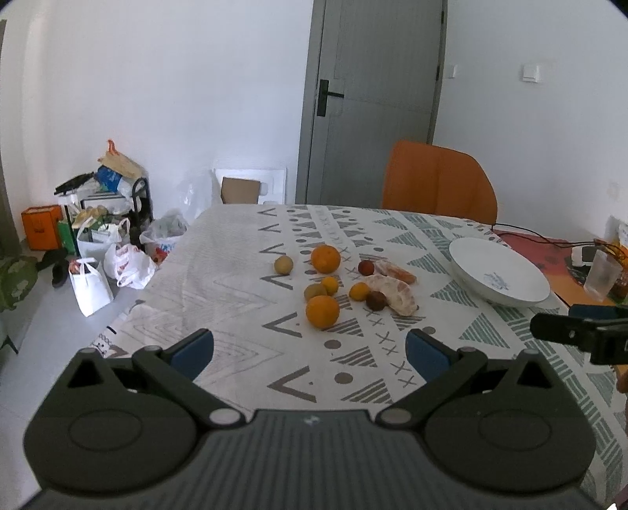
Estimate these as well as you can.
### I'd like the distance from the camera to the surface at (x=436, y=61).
4.8 feet

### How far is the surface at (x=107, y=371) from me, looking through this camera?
0.2 feet

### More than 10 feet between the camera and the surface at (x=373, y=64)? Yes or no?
no

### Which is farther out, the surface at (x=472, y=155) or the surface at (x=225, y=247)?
the surface at (x=472, y=155)

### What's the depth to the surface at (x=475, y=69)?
3.9 feet

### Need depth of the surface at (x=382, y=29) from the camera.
4.4 feet

